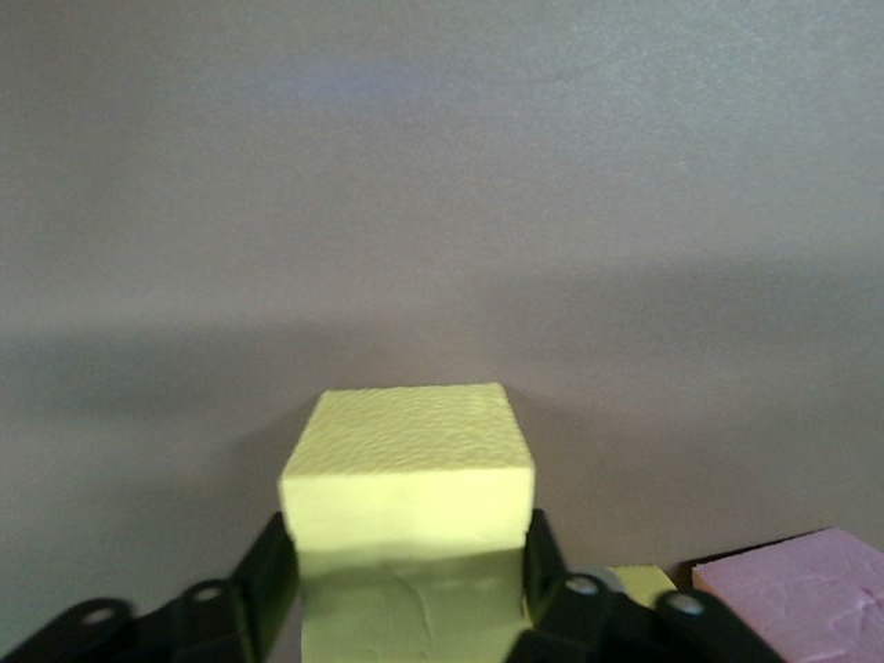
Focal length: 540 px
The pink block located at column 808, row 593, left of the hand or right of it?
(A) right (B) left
A
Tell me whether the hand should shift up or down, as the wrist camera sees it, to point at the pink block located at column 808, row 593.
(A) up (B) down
B
